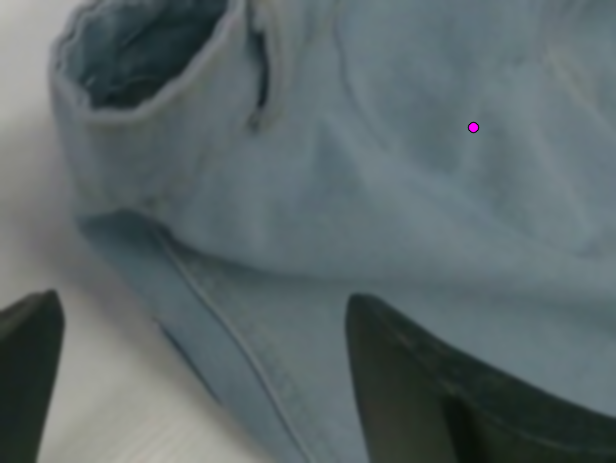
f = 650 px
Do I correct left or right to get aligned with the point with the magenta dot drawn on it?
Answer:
right
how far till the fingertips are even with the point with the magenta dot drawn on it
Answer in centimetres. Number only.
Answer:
12
